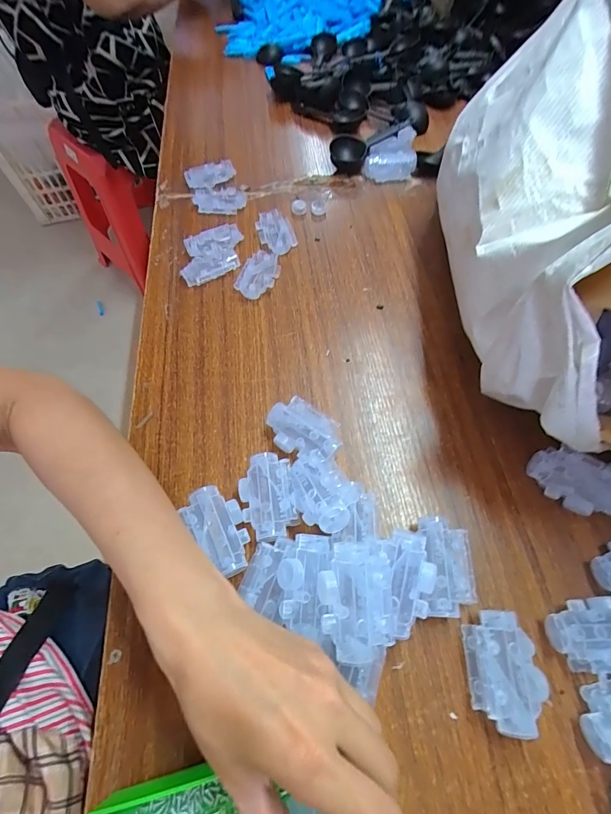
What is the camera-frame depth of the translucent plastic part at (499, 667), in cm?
25.9
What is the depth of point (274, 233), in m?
0.474
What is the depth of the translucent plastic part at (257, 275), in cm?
44.6
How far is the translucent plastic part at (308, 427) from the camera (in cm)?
34.2
